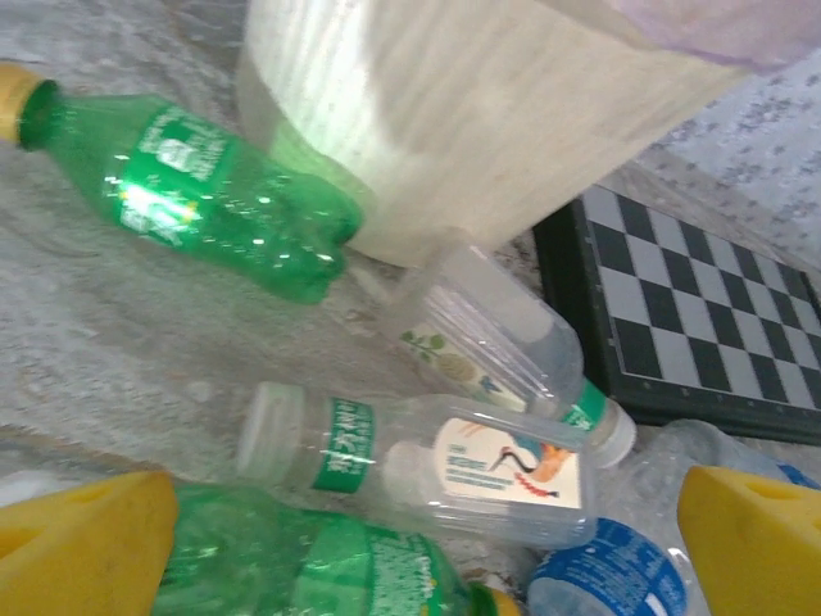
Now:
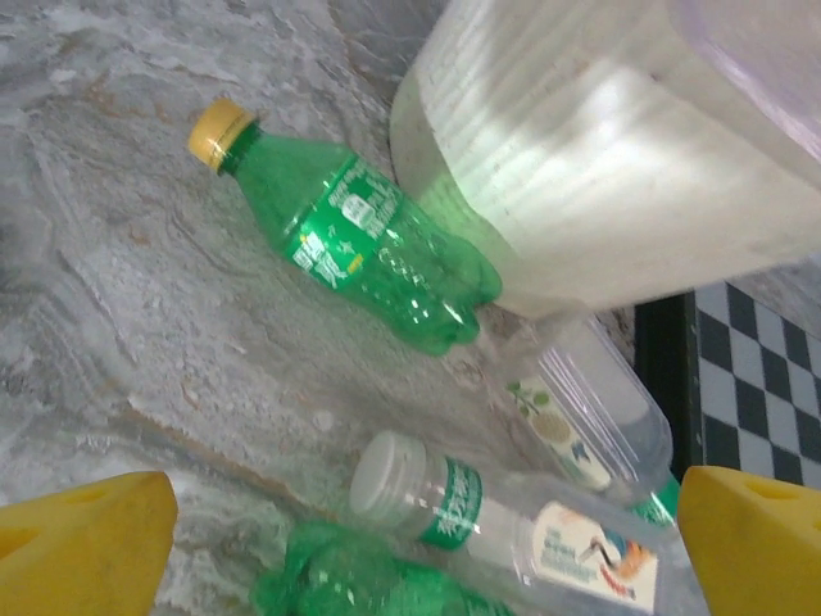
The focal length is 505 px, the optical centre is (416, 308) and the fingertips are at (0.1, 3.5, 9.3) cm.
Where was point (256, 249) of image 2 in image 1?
[94, 228]
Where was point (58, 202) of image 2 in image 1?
out of view
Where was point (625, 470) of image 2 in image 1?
[537, 391]
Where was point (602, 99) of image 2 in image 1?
out of view
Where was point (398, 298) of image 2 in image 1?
[249, 243]
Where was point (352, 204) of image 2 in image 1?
[169, 149]
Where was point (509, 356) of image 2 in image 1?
[403, 296]
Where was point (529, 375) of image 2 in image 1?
[422, 319]
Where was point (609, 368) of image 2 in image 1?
[503, 290]
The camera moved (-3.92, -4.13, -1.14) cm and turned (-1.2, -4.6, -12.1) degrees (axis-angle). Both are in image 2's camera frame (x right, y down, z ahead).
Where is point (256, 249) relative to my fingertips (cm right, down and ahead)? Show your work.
Same point in image 1: (94, 228)
Lens distortion: small
Corrected for the turn = (94, 228) rotated by (1.2, 4.6, 12.1) degrees = (170, 162)
Parallax in y = 162 - 249 = -87 px
Pixels from centre = 162 - 308 = -146 px
Depth = (focal length × move down - pixels from centre × move ahead) / parallax = (505 × (-4.13) - (-146) × (-1.14)) / (-87) = (-2085.65 - 166.44) / (-87) = -2252.09 / (-87) = 25.9 cm
Right of the camera = (x - centre x) × depth / focal length = (256 - 416) × 25.9 / 505 = -8.2 cm
Down from the camera = (y - centre y) × depth / focal length = (249 - 308) × 25.9 / 505 = -3.0 cm
Offset = (right, down, depth) - fingertips = (-8.2, -3.0, 25.9) - (0.1, 3.5, 9.3) = (-8.3, -6.5, 16.6) cm
Between the fingers? no
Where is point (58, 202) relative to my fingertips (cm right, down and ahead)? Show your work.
Same point in image 1: out of view, so can't triangulate
Estimated depth ≈ 21.6 cm
Right of the camera ≈ -15.6 cm
Down from the camera ≈ -4.6 cm
Offset = (right, down, depth) - fingertips = (-15.6, -4.6, 21.6) - (0.1, 3.5, 9.3) = (-15.7, -8.1, 12.3) cm
Between the fingers? no
